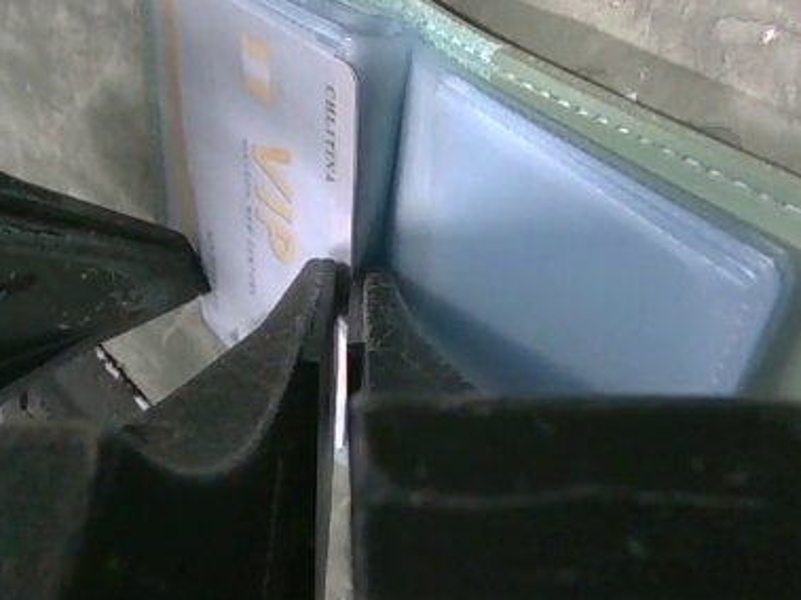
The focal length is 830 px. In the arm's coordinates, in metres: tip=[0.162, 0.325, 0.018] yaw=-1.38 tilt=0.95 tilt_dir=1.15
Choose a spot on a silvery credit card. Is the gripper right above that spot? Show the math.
Silvery credit card: pixel (263, 100)
Spot straight below the gripper: (377, 267)
Error right in the image ~ -0.022 m
Error up in the image ~ 0.028 m
Image right, in the arm's axes = (cos(yaw), sin(yaw)) = (cos(-1.38), sin(-1.38)) = (0.190, -0.982)
Image up, in the arm's axes = (-sin(yaw), cos(yaw)) = (0.982, 0.190)
Move = error right * image right + error up * image up = -0.022 * (0.190, -0.982) + 0.028 * (0.982, 0.190) = (0.023, 0.027) m
Goal = tip + move = (0.162, 0.325) + (0.023, 0.027) = (0.185, 0.352) m
Distance to move = sqrt(0.023**2 + 0.027**2) = 0.035 m
Lined up (within 0.02 m)? 0.035 >= 0.02, so no
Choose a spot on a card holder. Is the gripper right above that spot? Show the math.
Card holder: pixel (575, 241)
Spot straight below the gripper: (377, 267)
Error right in the image ~ 0.042 m
Error up in the image ~ 0.021 m
Image right, in the arm's axes = (cos(yaw), sin(yaw)) = (cos(-1.38), sin(-1.38)) = (0.190, -0.982)
Image up, in the arm's axes = (-sin(yaw), cos(yaw)) = (0.982, 0.190)
Move = error right * image right + error up * image up = 0.042 * (0.190, -0.982) + 0.021 * (0.982, 0.190) = (0.029, -0.037) m
Goal = tip + move = (0.162, 0.325) + (0.029, -0.037) = (0.191, 0.288) m
Distance to move = sqrt(0.029**2 + (-0.037)**2) = 0.047 m
Lined up (within 0.02 m)? 0.047 >= 0.02, so no
